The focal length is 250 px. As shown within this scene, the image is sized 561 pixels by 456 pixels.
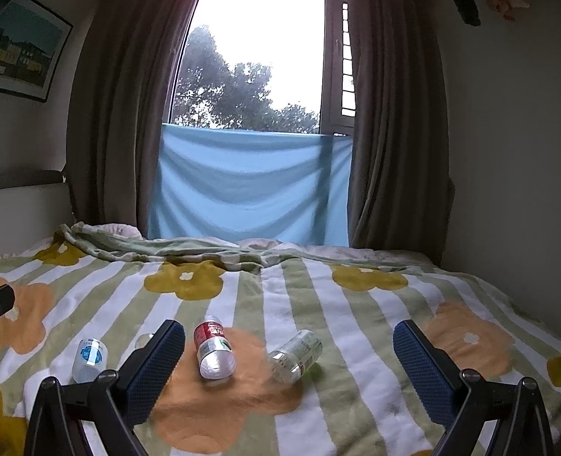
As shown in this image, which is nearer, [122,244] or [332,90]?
[122,244]

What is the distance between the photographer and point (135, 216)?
108.0 cm

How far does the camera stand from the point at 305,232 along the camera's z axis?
1.339 meters

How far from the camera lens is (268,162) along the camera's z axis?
4.127ft

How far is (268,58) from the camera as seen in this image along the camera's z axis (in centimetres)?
118.5

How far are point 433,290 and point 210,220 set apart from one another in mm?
1065

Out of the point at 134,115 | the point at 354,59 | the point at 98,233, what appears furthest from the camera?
the point at 354,59

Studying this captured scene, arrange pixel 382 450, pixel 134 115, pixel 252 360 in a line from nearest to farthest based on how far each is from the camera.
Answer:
pixel 382 450
pixel 252 360
pixel 134 115

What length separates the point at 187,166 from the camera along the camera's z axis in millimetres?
1205

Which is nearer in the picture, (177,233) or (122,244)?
(122,244)

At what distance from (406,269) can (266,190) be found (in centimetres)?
78.0

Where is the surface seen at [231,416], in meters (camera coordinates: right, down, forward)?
(-0.071, 0.257, 0.264)

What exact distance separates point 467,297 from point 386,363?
39.4 cm

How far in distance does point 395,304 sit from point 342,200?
82.5 centimetres

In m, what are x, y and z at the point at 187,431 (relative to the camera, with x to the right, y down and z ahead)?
(-0.126, 0.262, 0.226)

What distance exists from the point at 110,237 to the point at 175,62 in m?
0.962

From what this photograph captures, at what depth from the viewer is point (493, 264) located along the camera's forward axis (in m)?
0.777

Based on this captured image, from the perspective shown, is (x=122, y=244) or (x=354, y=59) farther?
(x=354, y=59)

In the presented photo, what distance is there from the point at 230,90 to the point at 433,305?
134.7 centimetres

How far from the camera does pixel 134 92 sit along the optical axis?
35.57 inches

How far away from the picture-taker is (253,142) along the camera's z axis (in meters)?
1.237

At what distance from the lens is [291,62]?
120.3 centimetres

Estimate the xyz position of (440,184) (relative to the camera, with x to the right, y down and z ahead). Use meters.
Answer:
(0.846, -0.253, 1.110)
